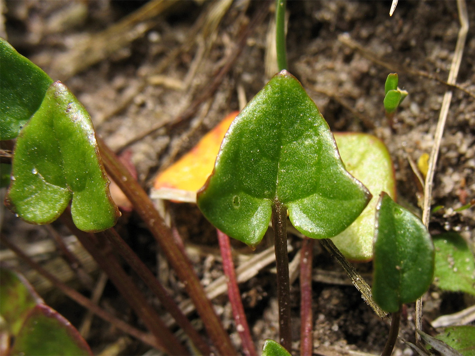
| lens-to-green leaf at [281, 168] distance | 3.9 cm |
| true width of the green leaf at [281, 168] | 1.2 cm |
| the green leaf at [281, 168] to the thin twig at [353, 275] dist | 1.1 cm |
